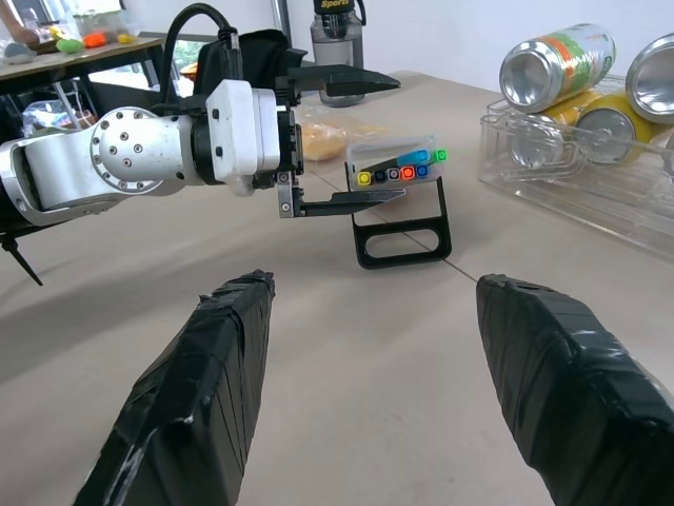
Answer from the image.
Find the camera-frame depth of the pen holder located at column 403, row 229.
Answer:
Approx. 35.0 cm
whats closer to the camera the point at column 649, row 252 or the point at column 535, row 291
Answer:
The point at column 535, row 291
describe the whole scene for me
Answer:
Two black gripper fingers frame the bottom of the view over a beige table. A white and black robot arm reaches in from the left with its jaws at a black-framed clear holder of colorful markers. A clear bin of cans sits on the right, with a dark-lidded bottle and a bag of something orange-yellow toward the back.
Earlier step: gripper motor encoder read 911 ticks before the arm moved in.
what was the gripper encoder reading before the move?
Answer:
911 ticks
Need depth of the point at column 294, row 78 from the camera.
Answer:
Approx. 26.3 cm
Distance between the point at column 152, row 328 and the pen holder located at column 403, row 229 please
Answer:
Approx. 21.5 cm
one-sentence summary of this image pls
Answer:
A wrist camera view of a pale tabletop where another robot arm is gripping a holder of colored markers, with a clear bin of drink cans off to the right.
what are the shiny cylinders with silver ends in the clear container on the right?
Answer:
Drink cans
